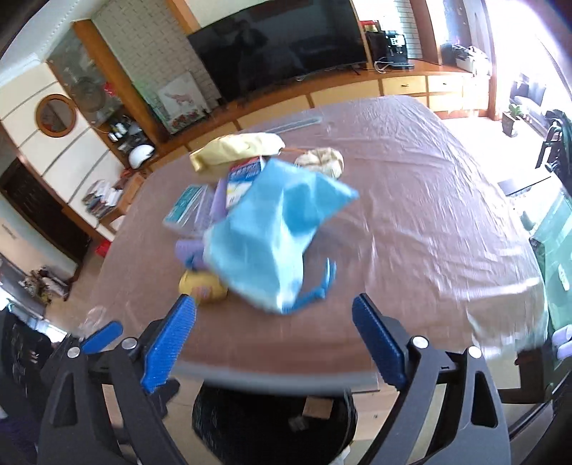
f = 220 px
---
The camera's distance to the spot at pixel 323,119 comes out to 355 mm.
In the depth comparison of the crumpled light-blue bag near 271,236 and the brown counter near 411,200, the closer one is the crumpled light-blue bag.
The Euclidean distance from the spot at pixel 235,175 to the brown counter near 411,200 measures 205 mm.
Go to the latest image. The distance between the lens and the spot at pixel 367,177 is 239 mm.
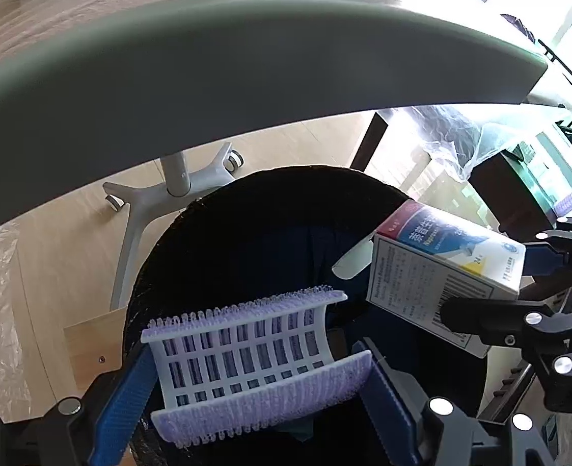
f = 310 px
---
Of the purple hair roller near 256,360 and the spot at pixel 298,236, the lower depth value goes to the purple hair roller near 256,360.
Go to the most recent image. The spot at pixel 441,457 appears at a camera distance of 50 mm.
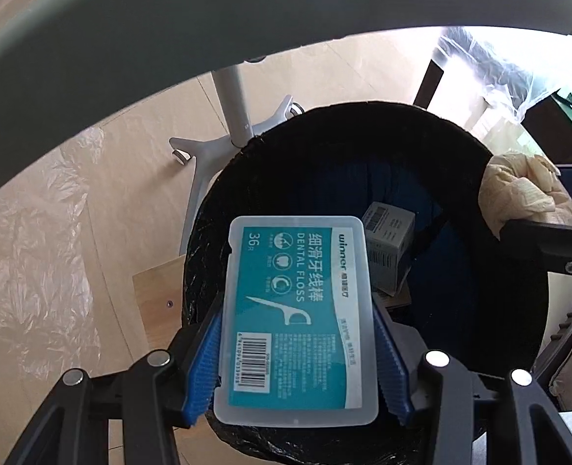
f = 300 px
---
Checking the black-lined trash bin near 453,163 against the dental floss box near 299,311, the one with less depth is the dental floss box.
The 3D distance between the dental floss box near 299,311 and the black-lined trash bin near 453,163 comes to 161 mm.
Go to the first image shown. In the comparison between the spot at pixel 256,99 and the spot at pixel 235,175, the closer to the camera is the spot at pixel 235,175.
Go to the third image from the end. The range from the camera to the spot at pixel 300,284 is 184 mm.
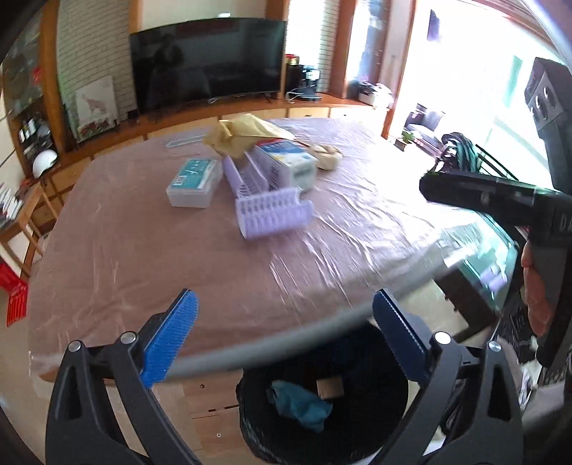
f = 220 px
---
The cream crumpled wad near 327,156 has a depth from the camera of 310 mm.
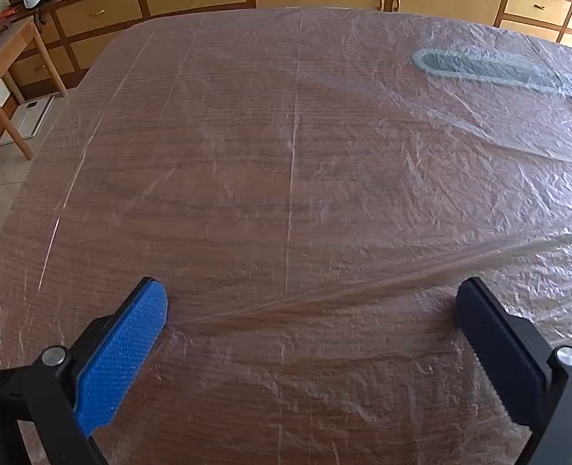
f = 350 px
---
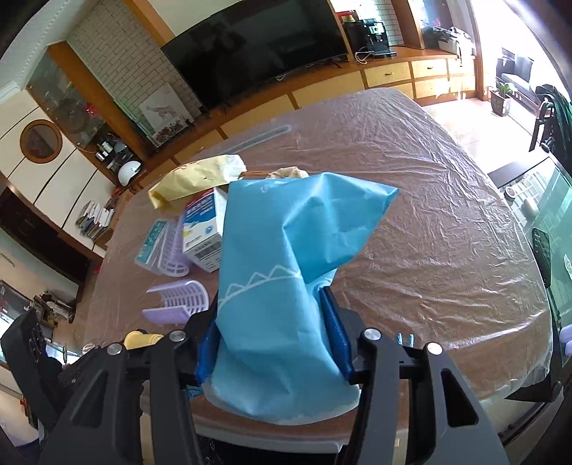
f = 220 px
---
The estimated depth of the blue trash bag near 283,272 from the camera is 80 mm.
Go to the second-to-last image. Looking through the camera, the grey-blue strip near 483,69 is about 169 mm away.
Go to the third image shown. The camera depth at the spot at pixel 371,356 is 88 mm.
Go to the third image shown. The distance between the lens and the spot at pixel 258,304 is 97 mm.
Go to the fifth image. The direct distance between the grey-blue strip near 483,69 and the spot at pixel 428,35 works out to 45 mm.
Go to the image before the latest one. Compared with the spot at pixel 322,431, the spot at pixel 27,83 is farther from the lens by 1279 mm.
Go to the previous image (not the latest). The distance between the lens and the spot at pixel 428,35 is 187 mm.
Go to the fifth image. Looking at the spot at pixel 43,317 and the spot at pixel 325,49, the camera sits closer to the spot at pixel 43,317.
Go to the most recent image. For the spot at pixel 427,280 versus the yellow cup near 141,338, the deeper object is the yellow cup near 141,338.
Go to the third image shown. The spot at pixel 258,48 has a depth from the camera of 63 mm.
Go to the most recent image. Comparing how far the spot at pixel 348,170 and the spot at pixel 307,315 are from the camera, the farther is the spot at pixel 348,170.
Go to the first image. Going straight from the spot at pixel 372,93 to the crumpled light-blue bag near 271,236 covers 1764 mm.
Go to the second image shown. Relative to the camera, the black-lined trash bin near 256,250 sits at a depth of 216 mm.
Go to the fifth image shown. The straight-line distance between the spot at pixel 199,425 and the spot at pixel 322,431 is 37 mm.
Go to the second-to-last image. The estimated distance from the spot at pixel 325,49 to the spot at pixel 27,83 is 1985 mm.
